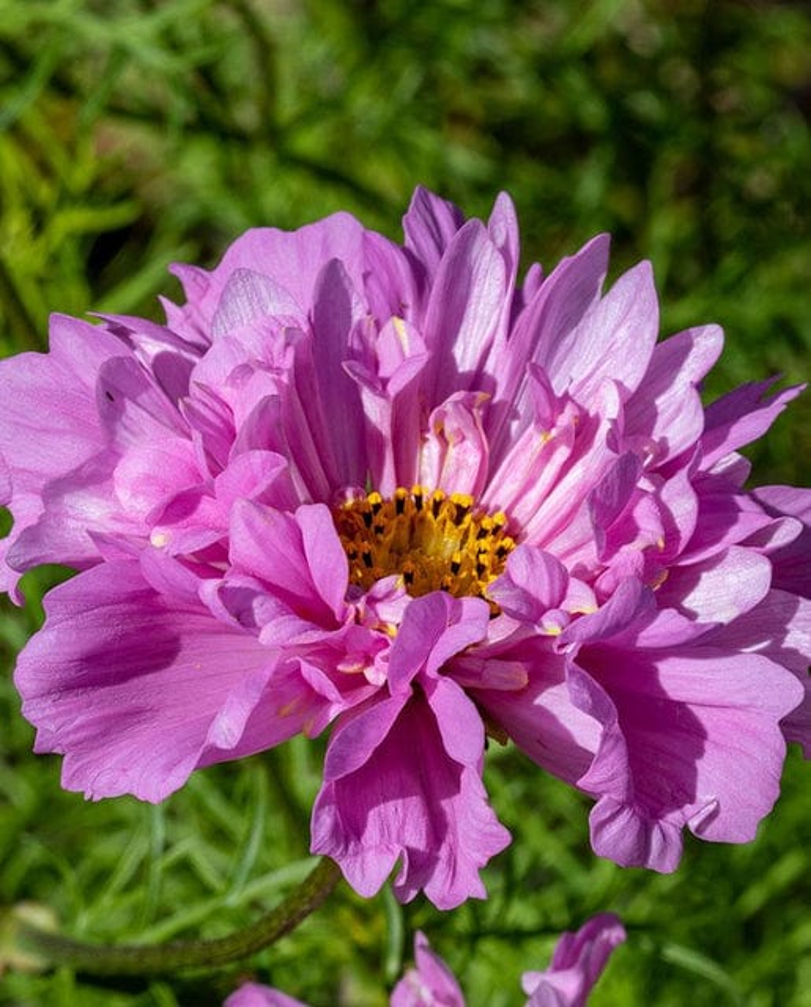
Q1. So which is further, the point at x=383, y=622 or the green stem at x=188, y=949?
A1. the green stem at x=188, y=949

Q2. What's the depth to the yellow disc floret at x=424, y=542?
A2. about 19.8 cm

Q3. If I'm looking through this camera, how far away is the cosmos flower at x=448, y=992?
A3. about 19.5 cm

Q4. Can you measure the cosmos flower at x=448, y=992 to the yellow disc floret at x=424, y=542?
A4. about 4.2 cm

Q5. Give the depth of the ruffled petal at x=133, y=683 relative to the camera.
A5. about 17.2 cm

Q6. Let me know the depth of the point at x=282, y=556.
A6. about 17.1 cm

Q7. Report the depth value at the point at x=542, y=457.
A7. about 19.1 cm

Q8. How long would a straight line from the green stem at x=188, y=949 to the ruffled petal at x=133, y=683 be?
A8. about 4.4 cm

